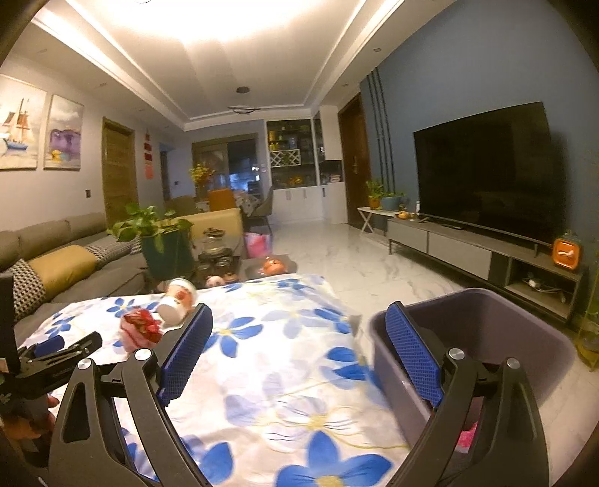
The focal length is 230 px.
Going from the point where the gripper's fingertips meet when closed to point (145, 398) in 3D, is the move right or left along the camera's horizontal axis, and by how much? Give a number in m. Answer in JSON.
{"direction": "left", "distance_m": 0.047}

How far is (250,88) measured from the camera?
10.806 ft

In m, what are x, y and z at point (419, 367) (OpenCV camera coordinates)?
(0.047, 0.047, 0.072)

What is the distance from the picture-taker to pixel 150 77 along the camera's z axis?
81.88 inches

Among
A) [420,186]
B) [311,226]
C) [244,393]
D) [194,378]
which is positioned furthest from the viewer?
[311,226]

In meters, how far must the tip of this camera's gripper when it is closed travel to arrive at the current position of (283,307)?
0.265

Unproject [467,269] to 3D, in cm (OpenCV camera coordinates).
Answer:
(114.4, 16.3, 125.9)

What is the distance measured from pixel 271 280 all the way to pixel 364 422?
1.368 feet

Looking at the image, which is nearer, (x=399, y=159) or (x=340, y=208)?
(x=399, y=159)

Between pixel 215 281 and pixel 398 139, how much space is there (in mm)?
2655

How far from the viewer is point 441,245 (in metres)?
1.525

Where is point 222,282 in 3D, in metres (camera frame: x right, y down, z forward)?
(-0.277, 0.134, 0.805)

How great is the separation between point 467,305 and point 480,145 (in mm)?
1569

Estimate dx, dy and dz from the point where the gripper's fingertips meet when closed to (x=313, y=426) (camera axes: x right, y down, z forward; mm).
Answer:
(12, 131, 38)

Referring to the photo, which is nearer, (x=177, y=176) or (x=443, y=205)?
(x=443, y=205)

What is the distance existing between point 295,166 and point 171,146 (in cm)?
293.9

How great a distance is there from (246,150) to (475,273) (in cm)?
490.3

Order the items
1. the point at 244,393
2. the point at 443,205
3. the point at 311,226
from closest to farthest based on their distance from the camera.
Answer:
the point at 244,393 → the point at 443,205 → the point at 311,226

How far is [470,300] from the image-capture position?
0.293 meters

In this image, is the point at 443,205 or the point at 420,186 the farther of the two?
the point at 420,186

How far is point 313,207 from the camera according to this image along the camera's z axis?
16.819 ft

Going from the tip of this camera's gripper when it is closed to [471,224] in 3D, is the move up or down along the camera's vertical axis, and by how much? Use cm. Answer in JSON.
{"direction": "up", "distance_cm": 20.1}

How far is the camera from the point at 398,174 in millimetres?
2639

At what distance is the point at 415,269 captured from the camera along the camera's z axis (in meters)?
1.887

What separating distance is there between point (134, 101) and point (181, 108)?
53.18 inches

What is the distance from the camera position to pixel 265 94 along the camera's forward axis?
12.111 feet

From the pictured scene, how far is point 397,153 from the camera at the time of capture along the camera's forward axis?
8.366ft
